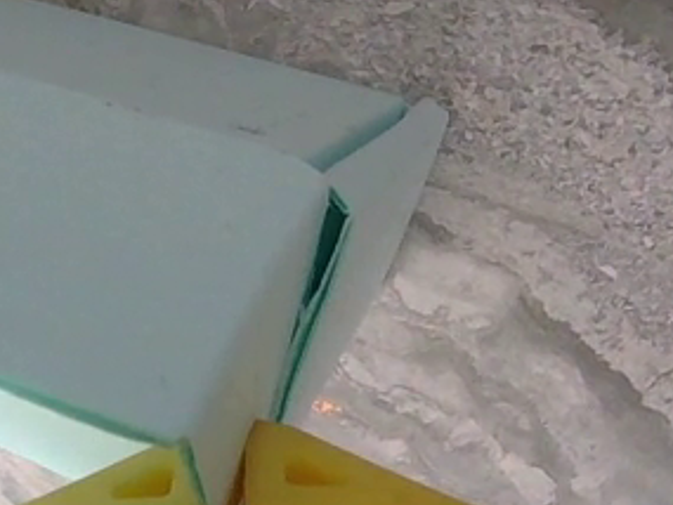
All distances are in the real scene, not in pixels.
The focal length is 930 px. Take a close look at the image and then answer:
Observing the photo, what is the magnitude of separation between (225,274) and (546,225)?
0.113 metres

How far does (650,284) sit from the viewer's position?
19.2 cm

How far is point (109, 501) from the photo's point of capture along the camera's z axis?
7.7 cm

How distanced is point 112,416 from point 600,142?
0.133 metres

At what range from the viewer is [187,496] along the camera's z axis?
78 millimetres

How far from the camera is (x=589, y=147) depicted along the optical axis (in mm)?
188

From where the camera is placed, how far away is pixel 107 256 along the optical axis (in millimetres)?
93

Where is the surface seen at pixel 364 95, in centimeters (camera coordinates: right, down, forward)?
(0.5, -3.1, 17.9)

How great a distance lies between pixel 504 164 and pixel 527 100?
0.045ft

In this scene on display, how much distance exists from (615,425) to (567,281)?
0.099 feet

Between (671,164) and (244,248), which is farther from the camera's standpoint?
(671,164)

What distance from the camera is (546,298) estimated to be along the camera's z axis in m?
0.196

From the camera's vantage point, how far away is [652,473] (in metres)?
0.198

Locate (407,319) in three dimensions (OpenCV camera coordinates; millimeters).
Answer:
(14, 14, 202)

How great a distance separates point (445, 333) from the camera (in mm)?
201

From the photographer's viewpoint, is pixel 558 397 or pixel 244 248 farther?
pixel 558 397

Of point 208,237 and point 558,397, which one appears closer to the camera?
point 208,237

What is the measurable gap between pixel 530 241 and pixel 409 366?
0.121ft

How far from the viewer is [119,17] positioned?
0.201 m

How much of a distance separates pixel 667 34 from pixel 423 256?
0.212 feet

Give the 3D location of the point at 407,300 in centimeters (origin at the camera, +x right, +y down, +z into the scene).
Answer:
(1.4, 1.0, 20.1)
